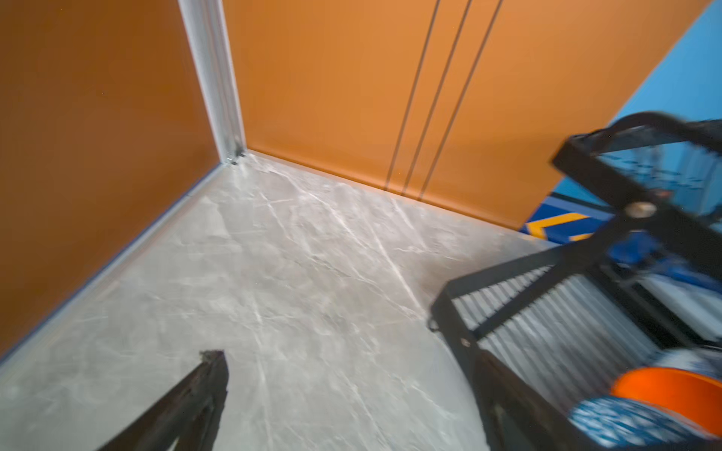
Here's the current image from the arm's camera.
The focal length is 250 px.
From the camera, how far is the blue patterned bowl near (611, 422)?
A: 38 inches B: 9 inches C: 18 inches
B
